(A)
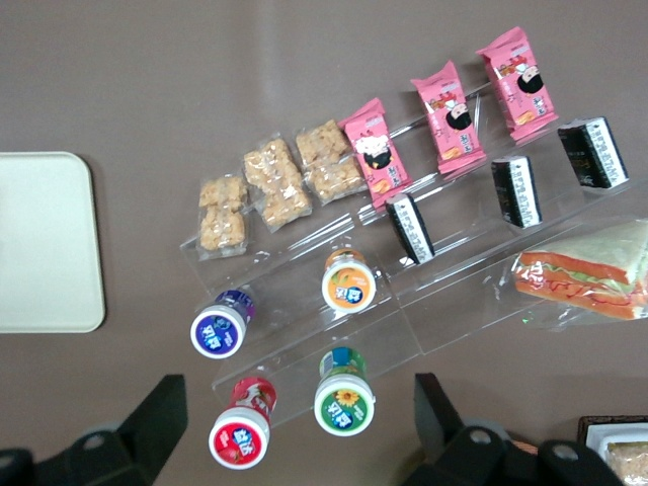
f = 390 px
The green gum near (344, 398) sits 8.6 inches from the gripper's fingertips.
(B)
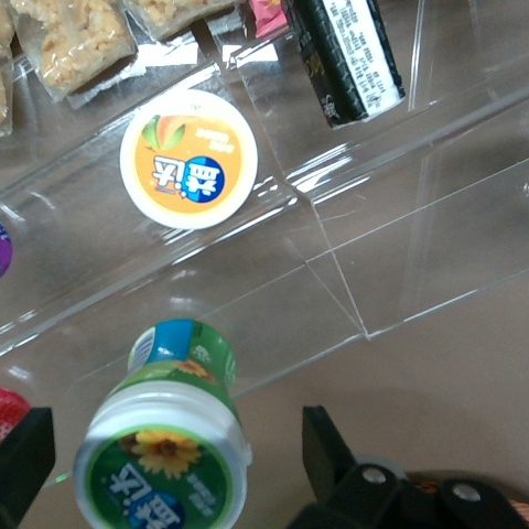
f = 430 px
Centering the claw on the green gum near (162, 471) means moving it 0.2 inches left and 0.2 inches down.
